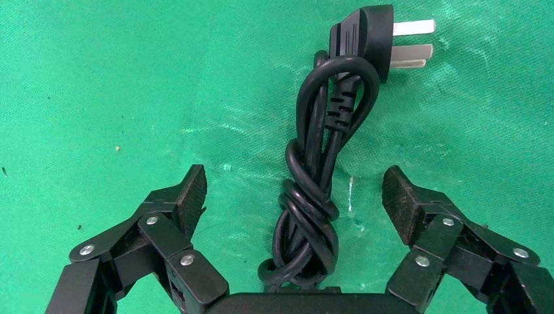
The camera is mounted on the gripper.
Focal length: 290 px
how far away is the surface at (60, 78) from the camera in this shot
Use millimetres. approx. 185 millimetres
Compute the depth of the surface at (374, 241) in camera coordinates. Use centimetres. approx. 16.0 centimetres
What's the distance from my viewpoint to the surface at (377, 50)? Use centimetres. approx. 11.9 centimetres
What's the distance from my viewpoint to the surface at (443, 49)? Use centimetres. approx. 13.7 centimetres
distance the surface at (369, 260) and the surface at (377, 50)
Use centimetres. approx. 11.3 centimetres
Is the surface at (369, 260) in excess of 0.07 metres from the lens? yep
